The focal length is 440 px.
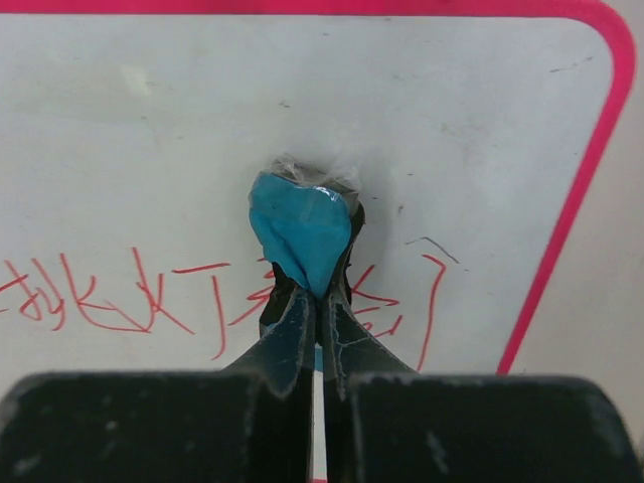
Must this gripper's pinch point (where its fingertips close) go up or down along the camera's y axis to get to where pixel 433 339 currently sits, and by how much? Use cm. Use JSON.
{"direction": "down", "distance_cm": 2.6}

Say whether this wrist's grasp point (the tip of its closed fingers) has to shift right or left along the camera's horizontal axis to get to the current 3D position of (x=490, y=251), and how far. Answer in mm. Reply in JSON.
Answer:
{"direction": "right", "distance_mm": 66}

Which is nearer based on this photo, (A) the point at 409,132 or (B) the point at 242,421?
(B) the point at 242,421

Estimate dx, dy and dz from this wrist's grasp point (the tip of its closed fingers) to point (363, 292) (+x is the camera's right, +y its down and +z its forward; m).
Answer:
(0.018, 0.004, 0.029)

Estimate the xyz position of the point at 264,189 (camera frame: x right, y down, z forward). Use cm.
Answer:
(-1.7, -1.5, 12.7)

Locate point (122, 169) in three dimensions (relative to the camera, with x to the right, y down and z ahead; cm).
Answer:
(-7.1, -2.5, 15.4)

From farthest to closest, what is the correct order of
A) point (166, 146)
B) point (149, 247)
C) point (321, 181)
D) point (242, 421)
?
point (149, 247)
point (166, 146)
point (321, 181)
point (242, 421)

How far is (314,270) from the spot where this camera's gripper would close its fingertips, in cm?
2.3

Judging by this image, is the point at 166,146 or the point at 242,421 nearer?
the point at 242,421

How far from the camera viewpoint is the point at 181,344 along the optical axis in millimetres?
211

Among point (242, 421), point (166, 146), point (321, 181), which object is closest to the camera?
point (242, 421)

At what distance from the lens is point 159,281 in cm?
18.5

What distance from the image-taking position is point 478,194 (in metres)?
0.156

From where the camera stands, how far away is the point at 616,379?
1.081 ft

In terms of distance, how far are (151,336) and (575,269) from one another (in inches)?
12.59

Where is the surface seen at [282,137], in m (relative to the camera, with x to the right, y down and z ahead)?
(-0.013, -0.035, 0.148)

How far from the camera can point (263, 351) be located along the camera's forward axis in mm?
90

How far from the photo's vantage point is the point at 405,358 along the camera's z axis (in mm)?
203

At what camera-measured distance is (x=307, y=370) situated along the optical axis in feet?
0.271

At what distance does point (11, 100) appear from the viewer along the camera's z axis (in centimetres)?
14.1

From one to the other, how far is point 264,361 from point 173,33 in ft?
0.343

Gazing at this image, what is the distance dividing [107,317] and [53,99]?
0.343ft

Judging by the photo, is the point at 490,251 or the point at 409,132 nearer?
the point at 409,132

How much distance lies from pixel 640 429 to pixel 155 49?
39.9 centimetres

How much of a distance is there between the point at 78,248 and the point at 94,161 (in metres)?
0.045

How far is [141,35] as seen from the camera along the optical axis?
0.132 meters

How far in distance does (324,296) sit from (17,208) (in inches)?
5.02
